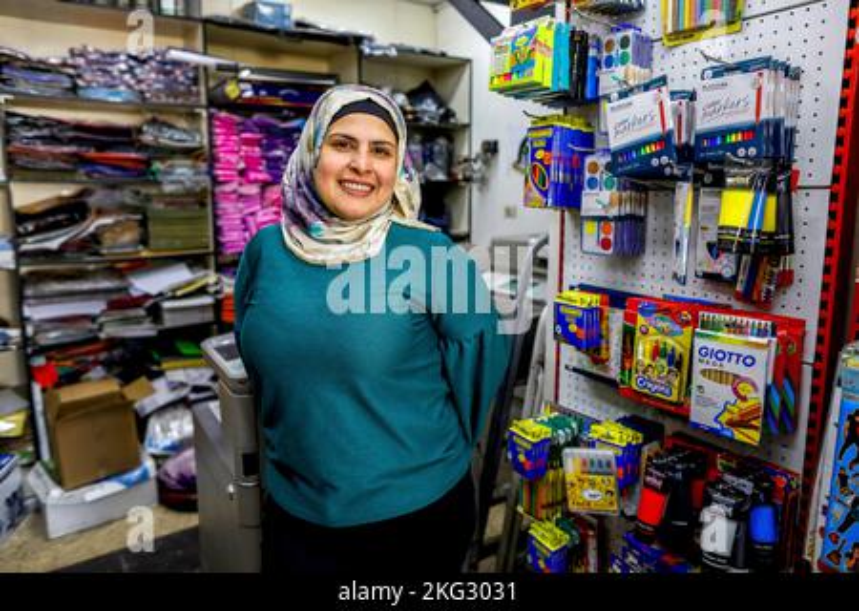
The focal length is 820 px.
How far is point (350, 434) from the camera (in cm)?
140.7
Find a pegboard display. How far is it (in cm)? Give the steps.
Location: (701, 289)
Opposite edges: (564, 258), (821, 268)
Size in pixels = sqrt((821 - 564)^2 + (268 - 258)^2) = 257 px
Physical size ≈ 50.1 cm
Distance from the camera = focal length * physical size / size in pixels = 820 * 50.1 / 257 = 159.9 cm
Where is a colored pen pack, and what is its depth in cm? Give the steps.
Location: (657, 352)
Opposite edges: (657, 300), (657, 405)
Size in pixels = 405 - 300 = 105 px
Physical size ≈ 19.5 cm
Distance from the camera = focal length * physical size / size in pixels = 820 * 19.5 / 105 = 152.3 cm
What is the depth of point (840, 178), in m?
1.315
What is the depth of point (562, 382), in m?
1.874
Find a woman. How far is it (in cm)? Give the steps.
Location: (365, 358)
Opposite edges: (346, 86), (380, 571)
Size in pixels = sqrt((380 - 346)^2 + (571 - 86)^2) = 486 px
Physical size ≈ 85.6 cm
Distance from the camera = focal length * physical size / size in pixels = 820 * 85.6 / 486 = 144.4 cm
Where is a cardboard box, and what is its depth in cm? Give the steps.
Location: (92, 499)
Opposite edges: (42, 506), (155, 487)
Size in pixels = sqrt((155 - 42)^2 + (506 - 487)^2) = 115 px
Physical size ≈ 37.3 cm
Distance from the camera = focal length * physical size / size in pixels = 820 * 37.3 / 115 = 266.0 cm
